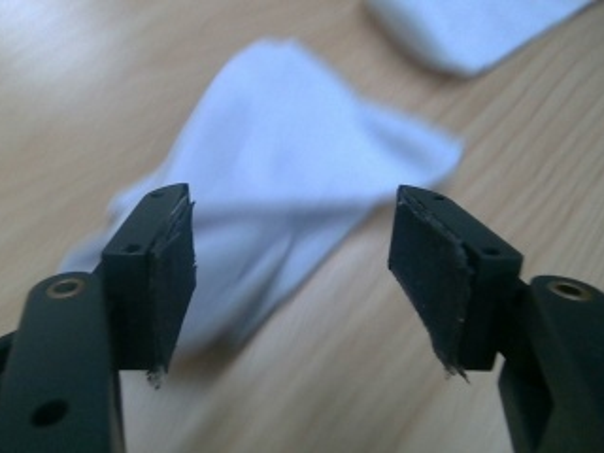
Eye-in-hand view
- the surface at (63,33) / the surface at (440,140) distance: 18.5 centimetres
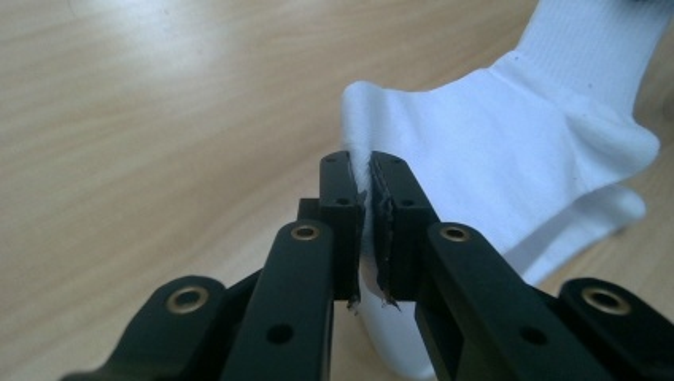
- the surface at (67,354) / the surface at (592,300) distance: 18.5 centimetres
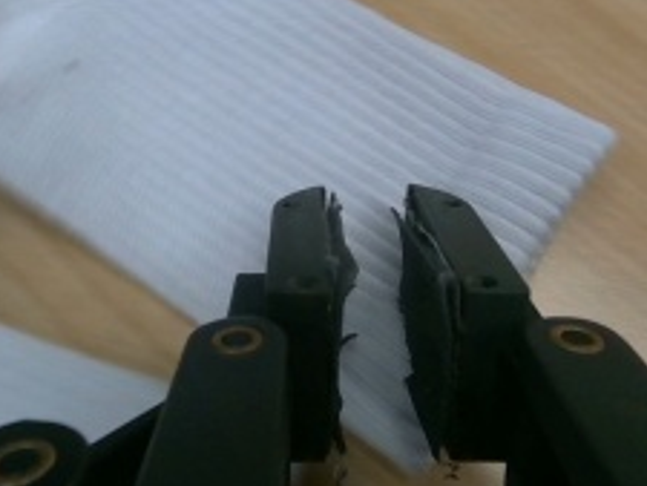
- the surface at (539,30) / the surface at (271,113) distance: 6.3 centimetres
